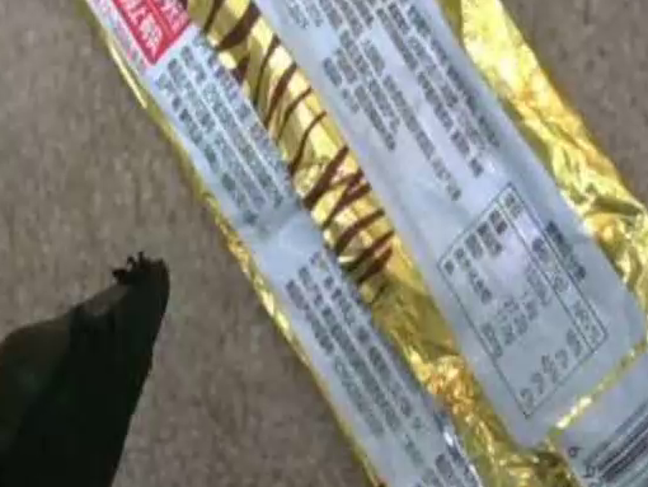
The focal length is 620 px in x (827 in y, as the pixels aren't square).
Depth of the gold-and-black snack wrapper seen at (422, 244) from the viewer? ~0.13 m
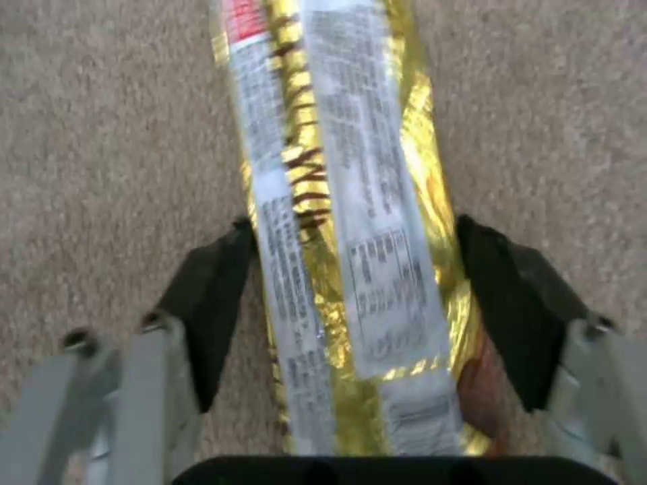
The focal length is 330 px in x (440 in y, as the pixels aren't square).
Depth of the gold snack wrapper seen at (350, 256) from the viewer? ~0.10 m
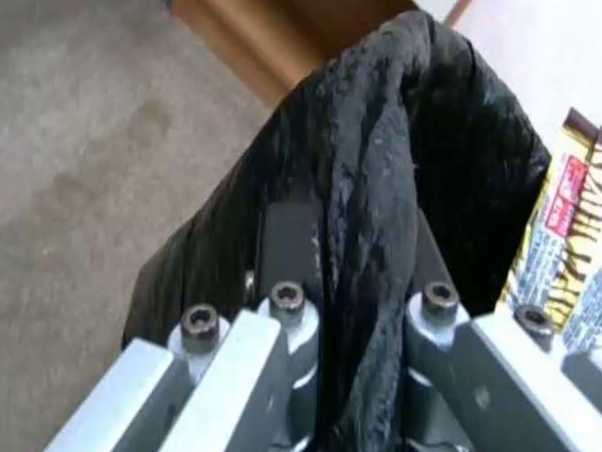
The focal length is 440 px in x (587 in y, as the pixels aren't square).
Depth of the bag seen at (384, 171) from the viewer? ~0.12 m
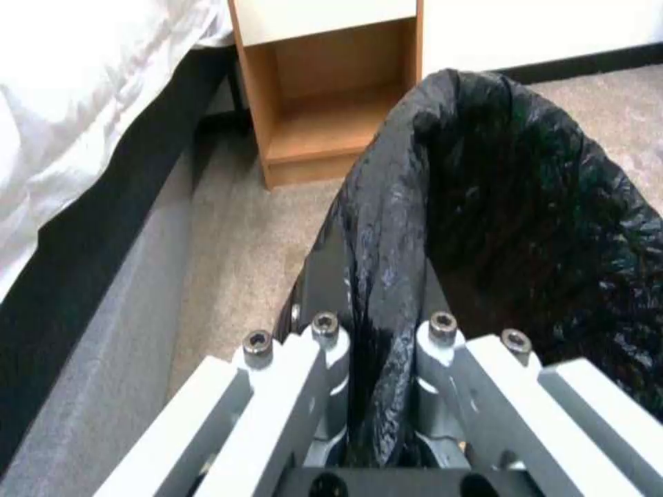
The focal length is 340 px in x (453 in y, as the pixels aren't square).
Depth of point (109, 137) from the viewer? ~0.38 m
